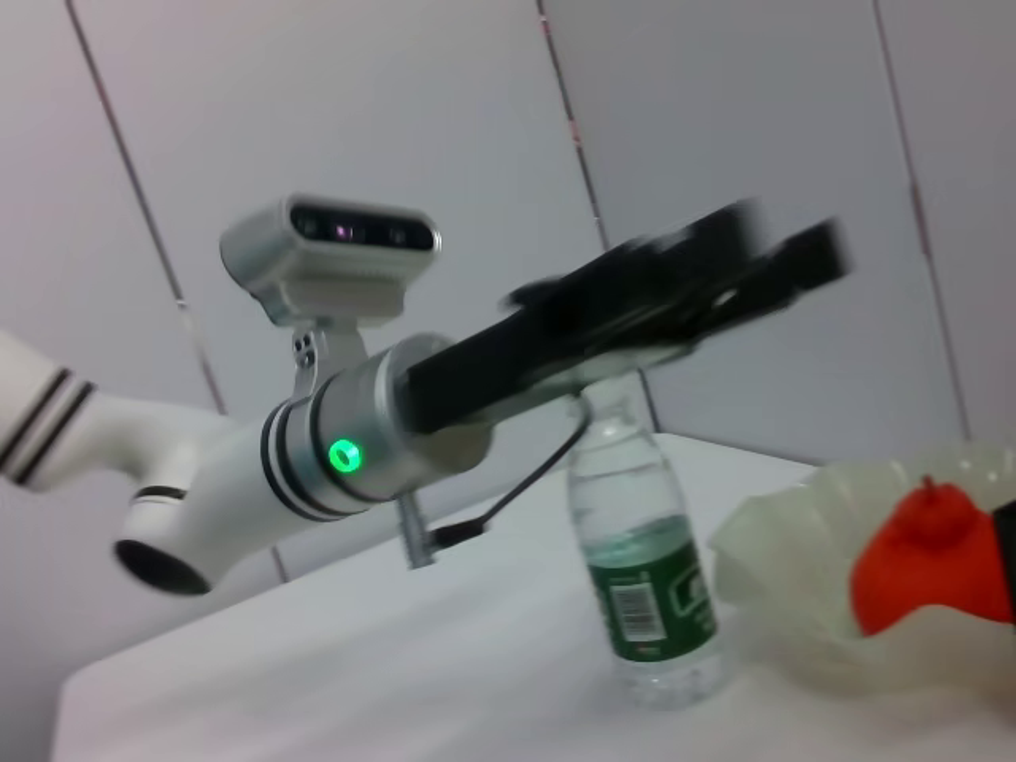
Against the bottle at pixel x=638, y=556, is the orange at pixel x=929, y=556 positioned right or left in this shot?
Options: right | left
right
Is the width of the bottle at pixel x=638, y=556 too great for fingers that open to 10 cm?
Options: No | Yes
No
